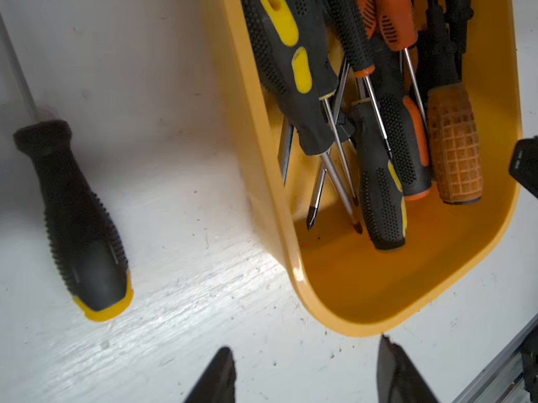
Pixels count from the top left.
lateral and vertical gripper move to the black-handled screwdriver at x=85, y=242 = 3.3 in left, 0.2 in up
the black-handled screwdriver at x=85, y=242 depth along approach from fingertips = 1.6 in
